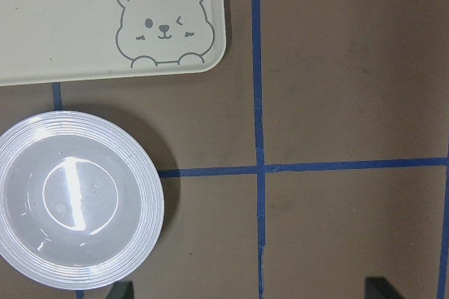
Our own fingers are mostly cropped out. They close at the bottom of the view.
(1) The pale bear tray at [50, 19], left of the hand or right of it?
Solution: Left.
(2) From the fingertips, how far forward (along the gripper axis) is the round white plate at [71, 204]? In cm, please.
Solution: 31.7 cm.
(3) Ignoring left-right and up-down, how far ahead of the fingers along the gripper's pointing direction is the pale bear tray? In cm, please.
Solution: 29.7 cm.
(4) How far should you strafe to line up with the round white plate? In cm, please.
Solution: Left 20.0 cm.
(5) For the gripper to line up with the pale bear tray, what vertical move in the gripper's own frame is needed? In cm, please.
Solution: Up 18.6 cm.
